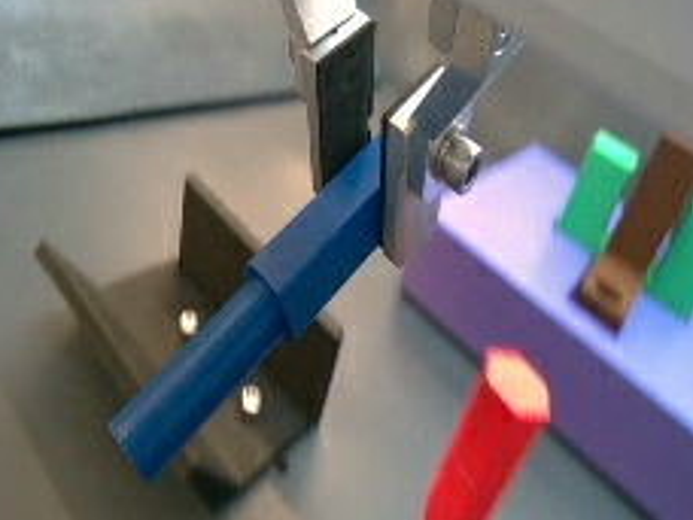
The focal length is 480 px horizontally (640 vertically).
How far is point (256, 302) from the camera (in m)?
0.126
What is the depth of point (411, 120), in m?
0.113
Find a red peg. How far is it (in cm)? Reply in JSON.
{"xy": [509, 409], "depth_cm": 14.1}
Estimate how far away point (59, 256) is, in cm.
22.3
